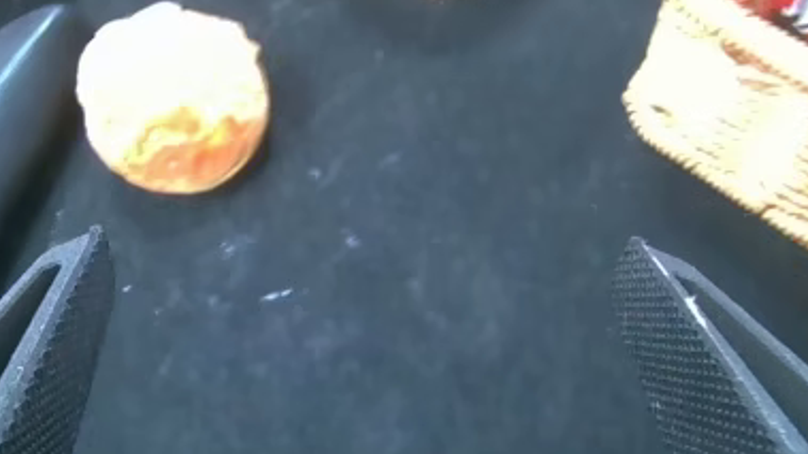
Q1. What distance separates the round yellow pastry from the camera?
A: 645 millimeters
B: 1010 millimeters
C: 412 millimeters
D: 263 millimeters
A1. D: 263 millimeters

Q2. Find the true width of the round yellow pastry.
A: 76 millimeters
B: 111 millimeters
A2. A: 76 millimeters

